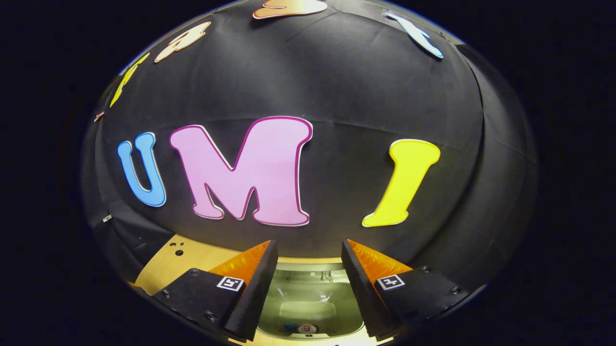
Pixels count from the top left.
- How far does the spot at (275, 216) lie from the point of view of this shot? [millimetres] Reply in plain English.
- The depth of the spot at (275, 216) is 376 millimetres.
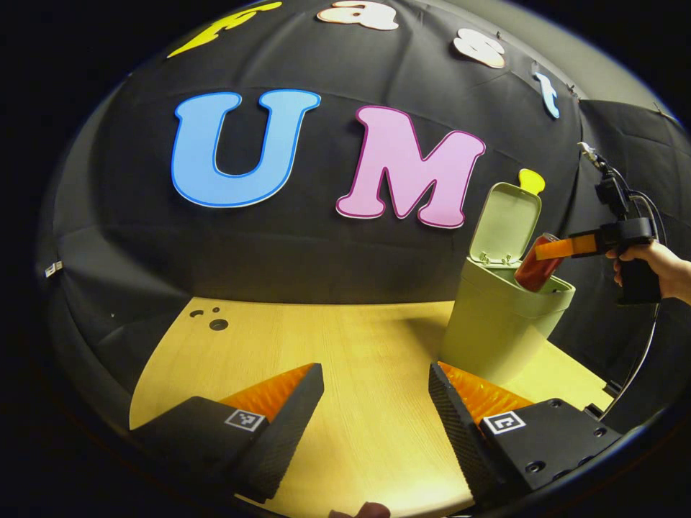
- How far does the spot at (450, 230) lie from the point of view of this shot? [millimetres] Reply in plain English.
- The depth of the spot at (450, 230) is 587 millimetres.
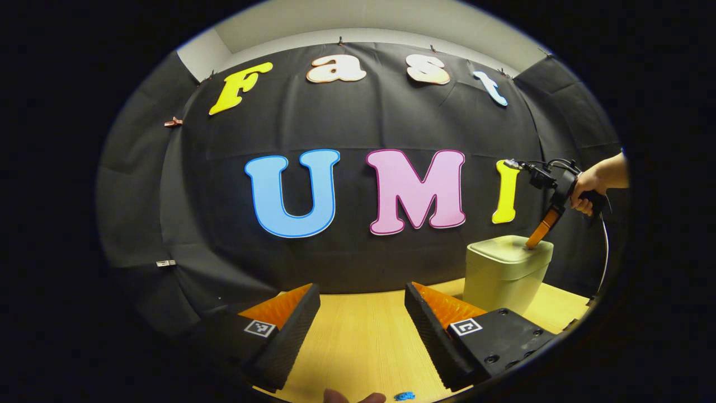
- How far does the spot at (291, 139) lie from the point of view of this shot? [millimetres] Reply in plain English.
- The depth of the spot at (291, 139) is 556 millimetres.
